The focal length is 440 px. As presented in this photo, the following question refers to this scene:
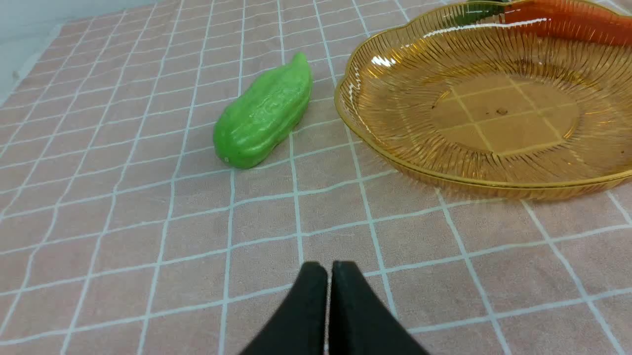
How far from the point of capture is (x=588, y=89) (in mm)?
330

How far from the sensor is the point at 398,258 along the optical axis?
256mm

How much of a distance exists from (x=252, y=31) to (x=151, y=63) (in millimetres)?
117

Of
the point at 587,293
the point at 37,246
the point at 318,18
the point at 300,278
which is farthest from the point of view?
the point at 318,18

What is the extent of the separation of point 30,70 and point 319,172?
41.7 cm

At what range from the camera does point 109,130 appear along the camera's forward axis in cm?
40.4

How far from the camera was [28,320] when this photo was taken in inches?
10.41

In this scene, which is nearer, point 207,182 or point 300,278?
point 300,278

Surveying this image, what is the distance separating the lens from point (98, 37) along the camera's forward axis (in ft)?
1.86

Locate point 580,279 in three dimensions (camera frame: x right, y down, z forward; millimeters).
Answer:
(138, 51, 236)

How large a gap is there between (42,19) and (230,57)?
0.36m

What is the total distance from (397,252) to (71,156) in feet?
0.95

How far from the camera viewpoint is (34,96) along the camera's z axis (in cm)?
47.5

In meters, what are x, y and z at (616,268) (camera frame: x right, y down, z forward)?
(0.159, 0.046, 0.238)

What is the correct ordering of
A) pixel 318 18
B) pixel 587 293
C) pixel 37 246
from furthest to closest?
pixel 318 18, pixel 37 246, pixel 587 293

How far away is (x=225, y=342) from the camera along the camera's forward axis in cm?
23.7

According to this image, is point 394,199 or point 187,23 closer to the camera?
point 394,199

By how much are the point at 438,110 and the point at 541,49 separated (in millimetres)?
106

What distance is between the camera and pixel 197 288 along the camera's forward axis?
0.869 feet

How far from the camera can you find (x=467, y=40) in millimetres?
378

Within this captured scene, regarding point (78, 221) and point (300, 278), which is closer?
point (300, 278)

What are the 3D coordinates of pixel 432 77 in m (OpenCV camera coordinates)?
(0.095, -0.088, 0.372)

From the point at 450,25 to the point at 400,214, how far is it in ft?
0.62
